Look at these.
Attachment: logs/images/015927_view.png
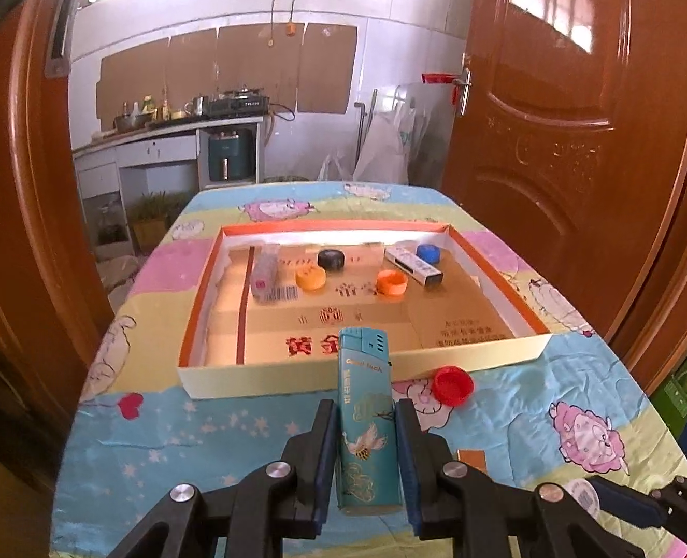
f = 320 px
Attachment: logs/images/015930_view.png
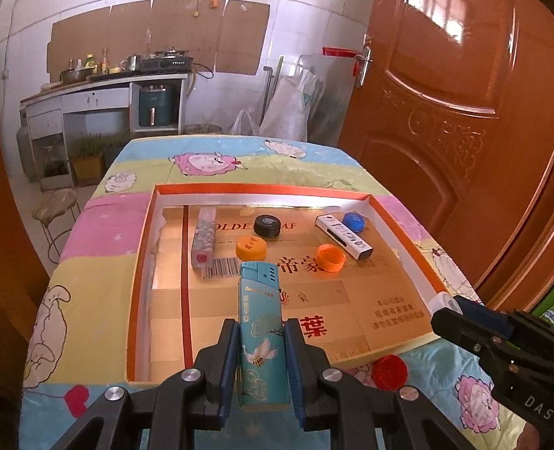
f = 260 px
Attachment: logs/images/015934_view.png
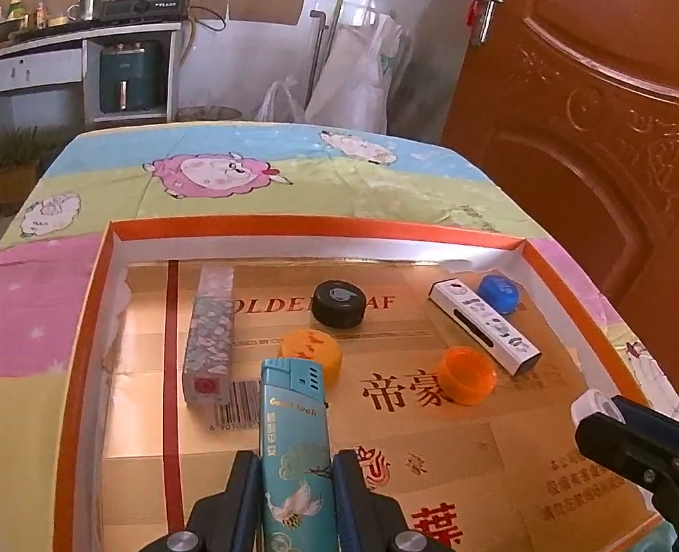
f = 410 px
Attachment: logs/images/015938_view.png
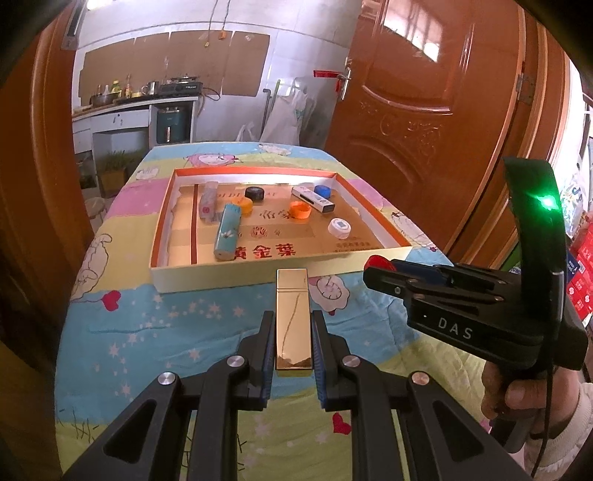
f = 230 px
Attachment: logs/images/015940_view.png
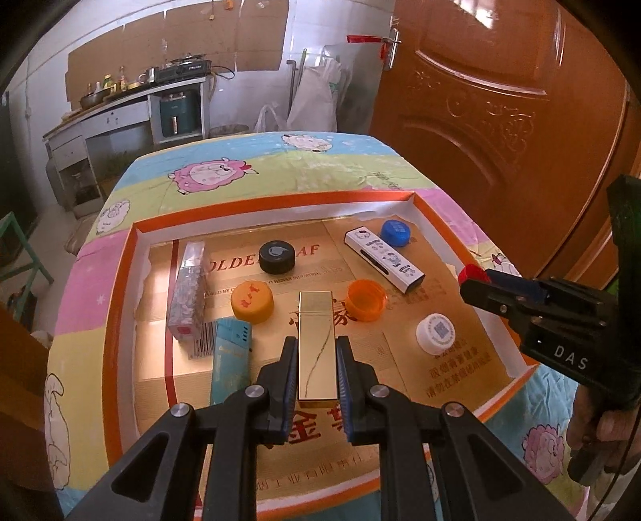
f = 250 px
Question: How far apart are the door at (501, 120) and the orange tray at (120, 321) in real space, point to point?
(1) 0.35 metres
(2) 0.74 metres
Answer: 2

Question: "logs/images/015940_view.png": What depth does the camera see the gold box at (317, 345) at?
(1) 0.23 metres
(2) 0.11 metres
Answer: 2

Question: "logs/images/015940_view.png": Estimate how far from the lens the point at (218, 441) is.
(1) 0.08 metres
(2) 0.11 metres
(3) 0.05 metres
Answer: 3

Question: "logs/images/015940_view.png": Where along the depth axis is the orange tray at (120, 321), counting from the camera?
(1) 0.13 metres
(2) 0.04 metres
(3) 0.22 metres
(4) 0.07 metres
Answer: 1

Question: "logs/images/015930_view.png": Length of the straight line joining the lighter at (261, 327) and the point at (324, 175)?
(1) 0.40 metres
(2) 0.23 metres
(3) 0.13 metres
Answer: 1

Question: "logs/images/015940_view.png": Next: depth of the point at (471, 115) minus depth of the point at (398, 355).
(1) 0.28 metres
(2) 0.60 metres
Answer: 1

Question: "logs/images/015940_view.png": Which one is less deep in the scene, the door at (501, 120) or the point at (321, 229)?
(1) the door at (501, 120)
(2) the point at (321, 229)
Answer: 2

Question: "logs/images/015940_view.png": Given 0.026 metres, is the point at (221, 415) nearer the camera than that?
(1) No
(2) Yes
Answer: 1

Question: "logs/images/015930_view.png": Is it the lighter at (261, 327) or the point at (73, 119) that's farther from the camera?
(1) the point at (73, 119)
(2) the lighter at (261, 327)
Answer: 1

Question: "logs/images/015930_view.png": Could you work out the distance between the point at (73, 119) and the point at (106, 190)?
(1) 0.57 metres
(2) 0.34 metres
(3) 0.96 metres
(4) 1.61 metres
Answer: 4

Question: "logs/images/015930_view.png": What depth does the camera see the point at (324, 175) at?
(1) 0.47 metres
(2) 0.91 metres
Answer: 1

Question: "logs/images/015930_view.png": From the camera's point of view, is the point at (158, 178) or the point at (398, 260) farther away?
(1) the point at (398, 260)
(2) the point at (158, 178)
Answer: 2

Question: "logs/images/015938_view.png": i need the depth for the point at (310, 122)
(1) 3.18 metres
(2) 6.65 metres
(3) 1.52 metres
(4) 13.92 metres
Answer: 3

